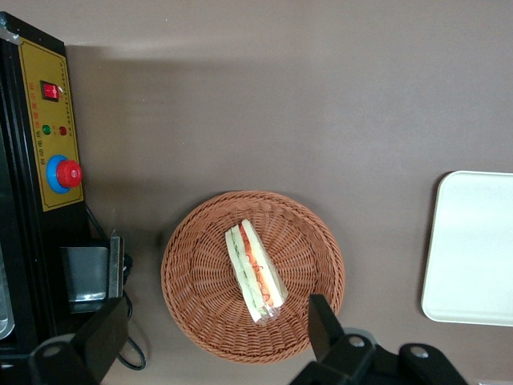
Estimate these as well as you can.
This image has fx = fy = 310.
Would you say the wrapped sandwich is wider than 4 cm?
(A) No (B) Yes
B

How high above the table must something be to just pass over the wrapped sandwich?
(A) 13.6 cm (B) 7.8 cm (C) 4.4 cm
A

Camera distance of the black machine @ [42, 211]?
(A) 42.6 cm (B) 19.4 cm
A

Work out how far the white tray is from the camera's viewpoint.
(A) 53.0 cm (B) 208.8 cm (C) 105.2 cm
A

